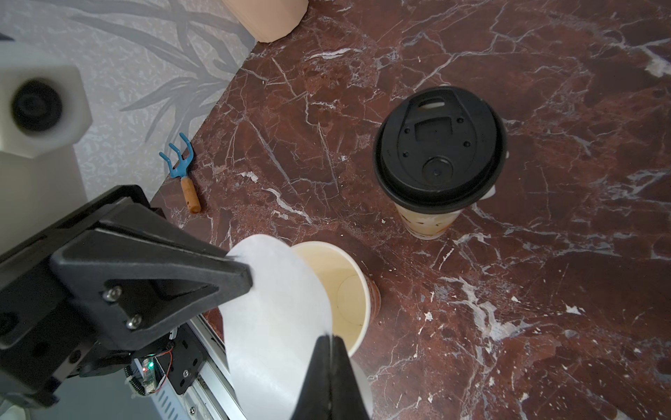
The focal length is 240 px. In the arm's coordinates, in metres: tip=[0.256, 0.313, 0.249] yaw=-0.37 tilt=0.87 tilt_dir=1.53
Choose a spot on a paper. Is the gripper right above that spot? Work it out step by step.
Paper: at (276, 320)
Going straight down, the gripper lands at: (366, 330)
Offset right in the image ≈ -0.037 m
Offset up in the image ≈ 0.007 m
Image right, in the arm's axes = (cos(yaw), sin(yaw)) = (cos(-0.37), sin(-0.37)) = (0.932, -0.362)
Image up, in the arm's axes = (-sin(yaw), cos(yaw)) = (0.362, 0.932)
Move = offset right × image right + offset up × image up = -0.037 × (0.932, -0.362) + 0.007 × (0.362, 0.932) = (-0.032, 0.020) m
Goal = tip + move = (0.256, 0.313) + (-0.032, 0.020) = (0.224, 0.333) m
Length of the move = √((-0.032)² + 0.020²) = 0.038 m
Lined up (within 0.02 m)? 0.038 ≥ 0.02, so no
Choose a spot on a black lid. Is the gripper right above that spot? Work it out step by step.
Black lid: at (441, 134)
Going straight down, the gripper lands at: (366, 330)
Offset right in the image ≈ 0.062 m
Offset up in the image ≈ 0.119 m
Image right, in the arm's axes = (cos(yaw), sin(yaw)) = (cos(-0.37), sin(-0.37)) = (0.932, -0.362)
Image up, in the arm's axes = (-sin(yaw), cos(yaw)) = (0.362, 0.932)
Move = offset right × image right + offset up × image up = 0.062 × (0.932, -0.362) + 0.119 × (0.362, 0.932) = (0.101, 0.088) m
Goal = tip + move = (0.256, 0.313) + (0.101, 0.088) = (0.357, 0.401) m
Length of the move = √(0.101² + 0.088²) = 0.134 m
Lined up (within 0.02 m)? 0.134 ≥ 0.02, so no
